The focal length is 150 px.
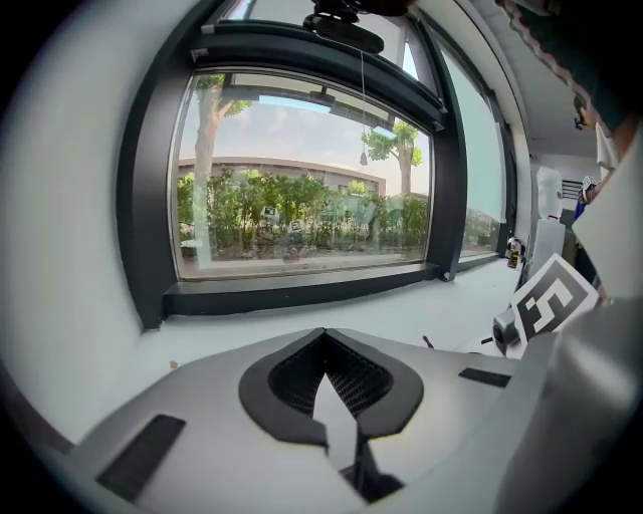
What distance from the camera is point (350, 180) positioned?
41.1 centimetres

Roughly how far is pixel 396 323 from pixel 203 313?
409 mm

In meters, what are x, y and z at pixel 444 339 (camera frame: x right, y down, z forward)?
(0.239, 0.165, 0.229)

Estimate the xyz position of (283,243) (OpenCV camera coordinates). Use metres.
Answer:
(-0.102, -0.033, 0.387)

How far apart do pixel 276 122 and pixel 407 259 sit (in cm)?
63.6

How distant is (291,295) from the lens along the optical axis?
1.068ft

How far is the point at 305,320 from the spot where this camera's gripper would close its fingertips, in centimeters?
20.4

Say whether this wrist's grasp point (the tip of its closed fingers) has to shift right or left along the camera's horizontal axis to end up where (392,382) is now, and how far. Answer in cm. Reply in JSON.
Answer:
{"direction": "right", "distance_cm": 2.0}

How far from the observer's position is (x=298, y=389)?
7.1cm

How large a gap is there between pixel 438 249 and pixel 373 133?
19.66 inches

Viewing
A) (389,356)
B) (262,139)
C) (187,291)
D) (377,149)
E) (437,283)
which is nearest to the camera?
(389,356)

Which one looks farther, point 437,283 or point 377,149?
point 437,283

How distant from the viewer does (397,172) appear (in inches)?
18.37

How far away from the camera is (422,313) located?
32.1 cm

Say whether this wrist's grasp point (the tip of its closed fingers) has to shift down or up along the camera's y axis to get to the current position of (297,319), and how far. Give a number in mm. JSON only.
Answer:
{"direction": "down", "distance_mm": 77}

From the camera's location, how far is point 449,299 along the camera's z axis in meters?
0.38

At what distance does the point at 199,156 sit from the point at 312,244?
14.42 inches

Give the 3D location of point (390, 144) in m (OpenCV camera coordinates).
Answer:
(0.231, -0.387, 0.429)

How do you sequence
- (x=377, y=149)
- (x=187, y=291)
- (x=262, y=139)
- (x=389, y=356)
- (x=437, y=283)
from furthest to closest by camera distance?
(x=437, y=283)
(x=377, y=149)
(x=262, y=139)
(x=187, y=291)
(x=389, y=356)

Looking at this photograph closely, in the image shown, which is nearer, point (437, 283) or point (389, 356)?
point (389, 356)

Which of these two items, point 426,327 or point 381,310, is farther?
point 381,310

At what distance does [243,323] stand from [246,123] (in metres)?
0.46

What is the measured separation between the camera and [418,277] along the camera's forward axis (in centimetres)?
48.0

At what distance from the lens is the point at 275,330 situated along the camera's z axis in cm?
25.7

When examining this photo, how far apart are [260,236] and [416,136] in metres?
0.69

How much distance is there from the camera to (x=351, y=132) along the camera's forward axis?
1.224 feet

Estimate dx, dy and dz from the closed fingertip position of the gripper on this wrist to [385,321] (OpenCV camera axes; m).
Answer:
(0.125, 0.088, 0.187)
